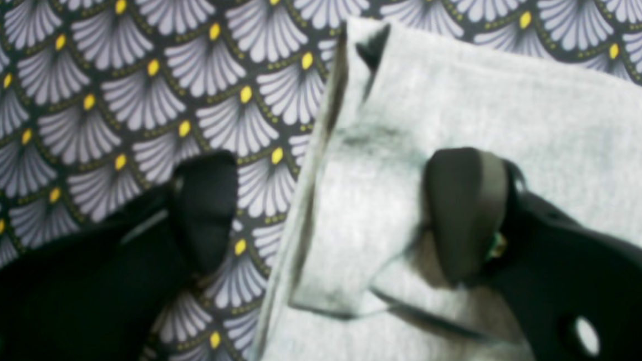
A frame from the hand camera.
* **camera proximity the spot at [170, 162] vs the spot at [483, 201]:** The spot at [483, 201].
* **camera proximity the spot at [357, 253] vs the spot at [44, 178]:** The spot at [357, 253].
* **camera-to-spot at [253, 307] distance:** 120 millimeters.
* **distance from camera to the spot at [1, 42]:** 123 millimeters.
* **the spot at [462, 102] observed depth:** 113 millimeters.
